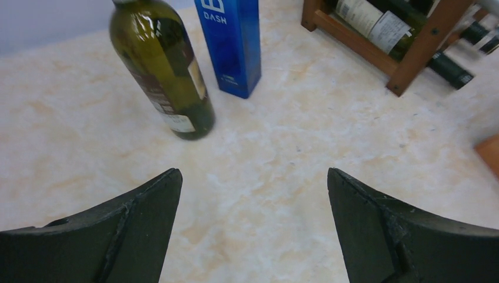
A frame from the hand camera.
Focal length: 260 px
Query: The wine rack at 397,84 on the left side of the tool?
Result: nope
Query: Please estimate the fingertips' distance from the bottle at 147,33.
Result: about 17.0 cm
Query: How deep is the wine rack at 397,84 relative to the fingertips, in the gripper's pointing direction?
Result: about 24.7 cm
